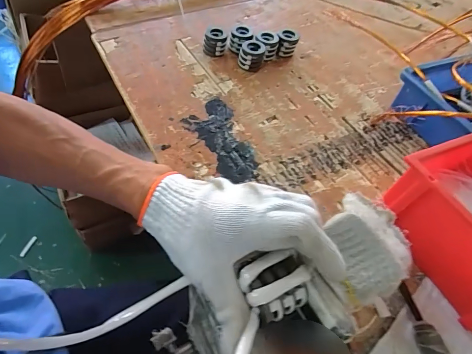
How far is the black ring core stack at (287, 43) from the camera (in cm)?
70.0
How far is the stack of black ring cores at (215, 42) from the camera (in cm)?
68.8
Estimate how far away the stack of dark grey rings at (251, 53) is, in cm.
67.0
